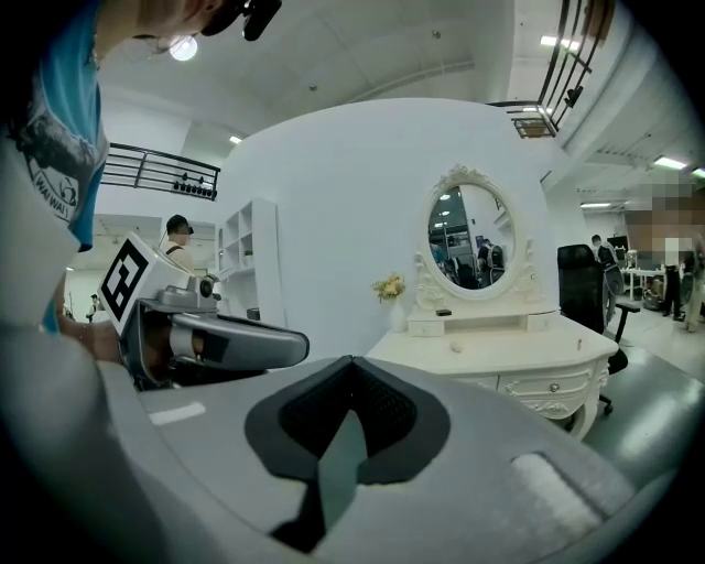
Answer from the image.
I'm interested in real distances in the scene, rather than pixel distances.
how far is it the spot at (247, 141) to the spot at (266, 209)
183.2 cm
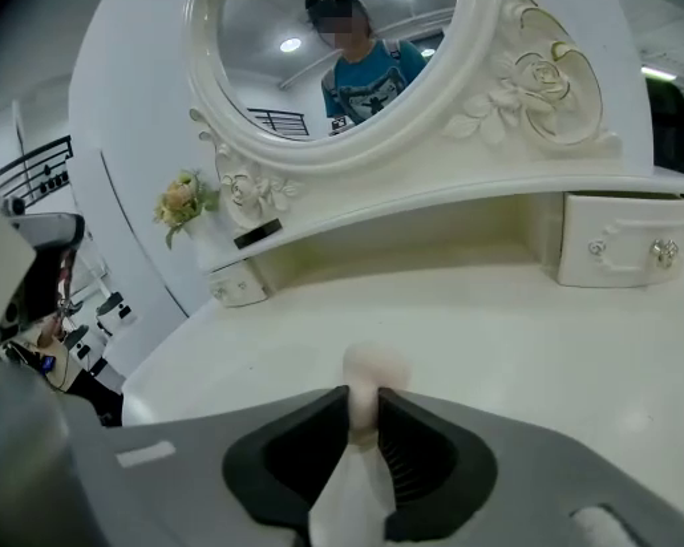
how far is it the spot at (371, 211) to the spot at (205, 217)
48.6 cm
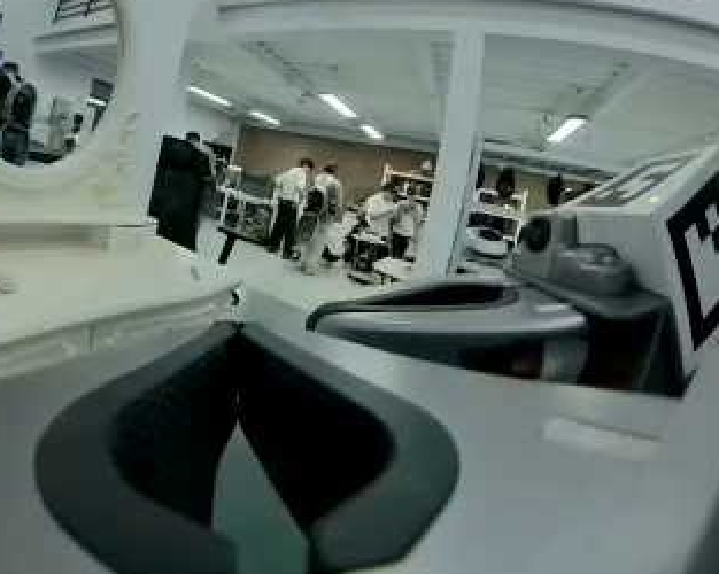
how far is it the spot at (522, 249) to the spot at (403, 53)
350.7 cm
